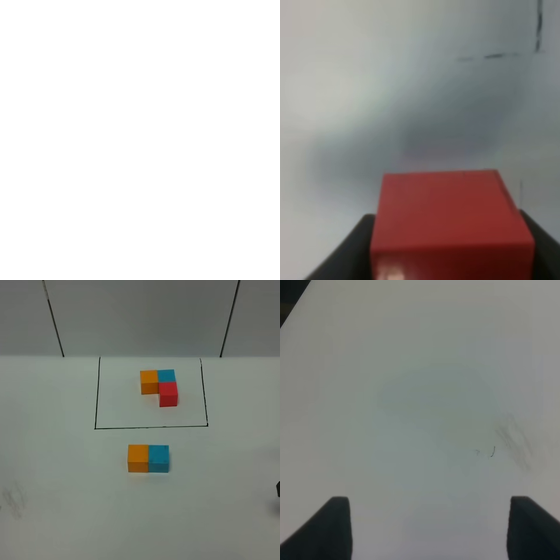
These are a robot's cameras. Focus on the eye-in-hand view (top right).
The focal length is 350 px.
Which is at less depth: pixel (485, 267) or pixel (341, 183)?
a: pixel (341, 183) b: pixel (485, 267)
b
What's the distance from my viewpoint to pixel (532, 111)?
a: 15 cm b: 10 cm
a
Along the viewing direction, how far away is pixel (430, 268)?
a: 10 cm b: 3 cm c: 5 cm d: 2 cm
a
Depth to pixel (514, 31), please.
a: 27 cm b: 8 cm c: 4 cm d: 14 cm
d
Has pixel (418, 45) got more than 9.4 cm of space between it and the camera?
a: No b: Yes
b
Pixel (378, 29) — depth?
a: 9 cm b: 4 cm c: 14 cm d: 6 cm
c
